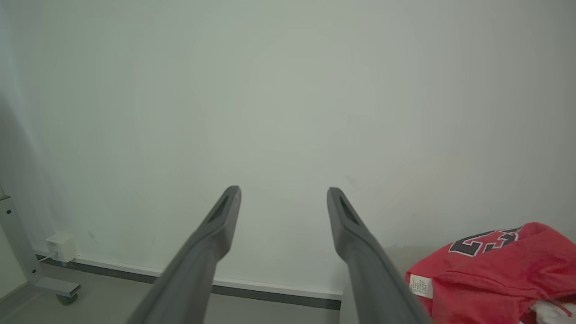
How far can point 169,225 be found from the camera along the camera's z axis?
70.8 cm

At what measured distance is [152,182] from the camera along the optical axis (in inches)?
26.09

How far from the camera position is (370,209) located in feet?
1.90

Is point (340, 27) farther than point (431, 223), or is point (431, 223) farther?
point (431, 223)

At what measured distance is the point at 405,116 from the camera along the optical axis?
1.614ft

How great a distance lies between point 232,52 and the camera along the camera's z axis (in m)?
0.51

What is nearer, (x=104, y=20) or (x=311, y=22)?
(x=311, y=22)

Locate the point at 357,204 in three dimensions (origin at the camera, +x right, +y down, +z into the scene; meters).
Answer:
(0.183, 0.068, 0.578)

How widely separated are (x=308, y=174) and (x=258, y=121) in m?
0.18

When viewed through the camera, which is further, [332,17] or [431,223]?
[431,223]

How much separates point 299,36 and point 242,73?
15.1 centimetres

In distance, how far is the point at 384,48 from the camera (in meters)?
0.46

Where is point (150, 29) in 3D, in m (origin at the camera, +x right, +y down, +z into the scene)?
(-0.328, -0.357, 0.522)

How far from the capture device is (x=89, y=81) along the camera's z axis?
59.2cm

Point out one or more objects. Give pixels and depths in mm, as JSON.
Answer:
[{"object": "jersey", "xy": [490, 275], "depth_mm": 243}]

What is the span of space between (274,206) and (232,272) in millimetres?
295

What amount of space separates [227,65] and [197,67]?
7.8 centimetres

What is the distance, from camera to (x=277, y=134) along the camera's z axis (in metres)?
0.55
